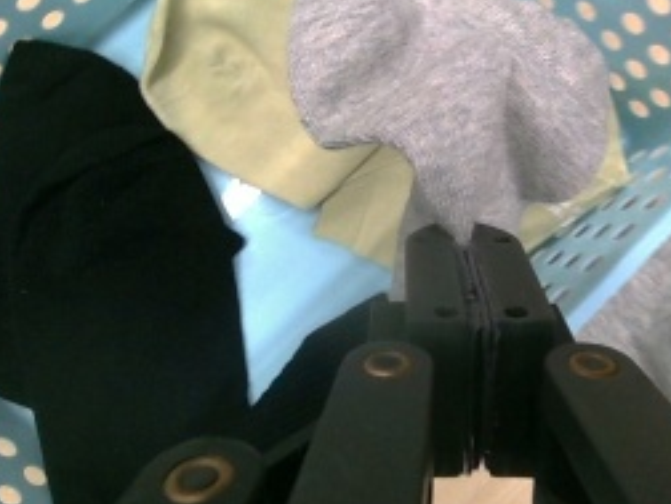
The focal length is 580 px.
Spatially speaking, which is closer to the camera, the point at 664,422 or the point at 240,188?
the point at 664,422

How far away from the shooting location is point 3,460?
0.223 meters

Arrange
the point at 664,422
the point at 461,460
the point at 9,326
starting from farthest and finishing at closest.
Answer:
the point at 9,326 → the point at 461,460 → the point at 664,422

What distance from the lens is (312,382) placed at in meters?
0.235

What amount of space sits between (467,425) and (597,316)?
0.598ft

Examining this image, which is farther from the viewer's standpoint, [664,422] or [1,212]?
[1,212]

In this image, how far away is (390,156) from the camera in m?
0.240

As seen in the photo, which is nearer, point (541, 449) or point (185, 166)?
point (541, 449)

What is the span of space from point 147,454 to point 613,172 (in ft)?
0.701

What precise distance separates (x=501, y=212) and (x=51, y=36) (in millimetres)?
192

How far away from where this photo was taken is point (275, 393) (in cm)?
23.8

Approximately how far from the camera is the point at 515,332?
0.078 meters

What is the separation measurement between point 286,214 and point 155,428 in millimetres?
98

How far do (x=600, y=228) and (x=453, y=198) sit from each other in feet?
0.368

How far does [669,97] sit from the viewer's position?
207mm

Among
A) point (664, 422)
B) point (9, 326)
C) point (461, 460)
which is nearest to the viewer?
point (664, 422)

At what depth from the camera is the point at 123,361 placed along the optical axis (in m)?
0.236

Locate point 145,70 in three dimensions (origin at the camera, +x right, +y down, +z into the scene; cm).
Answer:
(-7.4, -7.1, 23.3)

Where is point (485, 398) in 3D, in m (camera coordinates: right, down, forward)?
(0.022, 0.021, 0.083)

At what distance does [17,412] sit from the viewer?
0.244m

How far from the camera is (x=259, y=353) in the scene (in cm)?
24.8

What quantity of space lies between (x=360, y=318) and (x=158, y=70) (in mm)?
128

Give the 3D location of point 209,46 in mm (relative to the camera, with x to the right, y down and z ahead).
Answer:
(-51, -84, 241)
